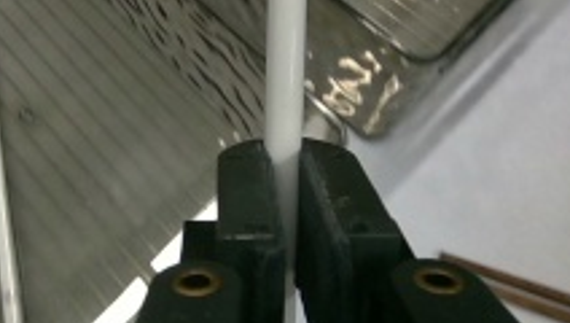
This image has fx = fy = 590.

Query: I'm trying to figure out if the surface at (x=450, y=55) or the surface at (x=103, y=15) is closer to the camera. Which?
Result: surface at (x=450, y=55)
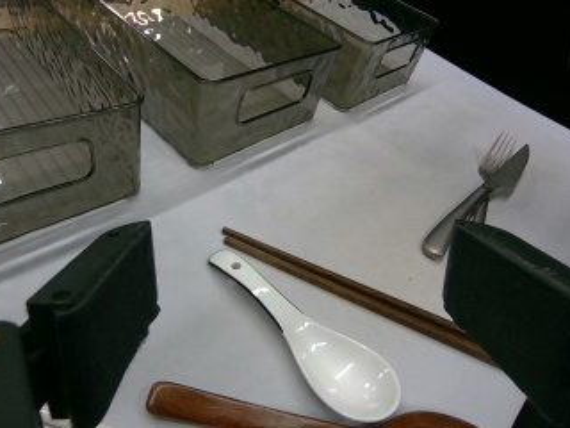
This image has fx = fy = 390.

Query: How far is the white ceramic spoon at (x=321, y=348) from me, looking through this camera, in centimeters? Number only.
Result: 21.8
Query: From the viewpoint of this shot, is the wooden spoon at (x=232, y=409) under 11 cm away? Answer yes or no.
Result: No.
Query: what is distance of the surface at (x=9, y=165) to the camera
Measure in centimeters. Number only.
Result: 25.4
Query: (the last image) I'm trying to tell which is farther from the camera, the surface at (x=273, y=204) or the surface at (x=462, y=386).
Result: surface at (x=273, y=204)
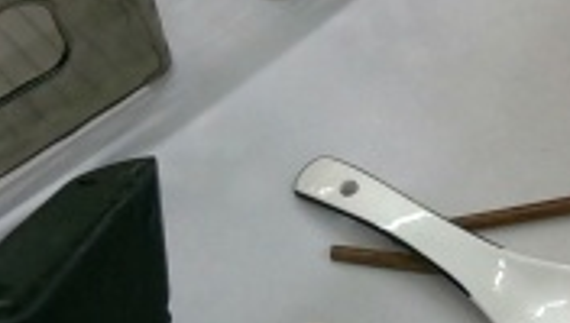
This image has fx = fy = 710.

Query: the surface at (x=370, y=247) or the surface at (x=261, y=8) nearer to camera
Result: surface at (x=370, y=247)
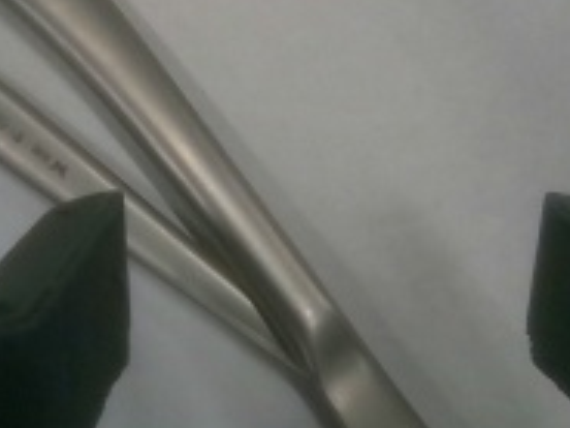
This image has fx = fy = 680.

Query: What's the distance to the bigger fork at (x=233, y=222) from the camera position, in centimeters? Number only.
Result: 12.6
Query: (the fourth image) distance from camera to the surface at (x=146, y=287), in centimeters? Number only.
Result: 13.1
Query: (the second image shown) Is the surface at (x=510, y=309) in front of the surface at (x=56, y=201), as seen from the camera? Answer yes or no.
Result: Yes.
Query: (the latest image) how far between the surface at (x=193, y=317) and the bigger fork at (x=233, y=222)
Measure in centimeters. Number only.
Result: 2.1
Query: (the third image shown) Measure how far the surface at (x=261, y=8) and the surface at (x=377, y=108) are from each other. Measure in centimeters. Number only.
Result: 6.6
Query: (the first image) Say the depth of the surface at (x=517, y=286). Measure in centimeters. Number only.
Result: 27.8
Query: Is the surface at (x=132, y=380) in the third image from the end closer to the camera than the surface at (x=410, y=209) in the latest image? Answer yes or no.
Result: No.
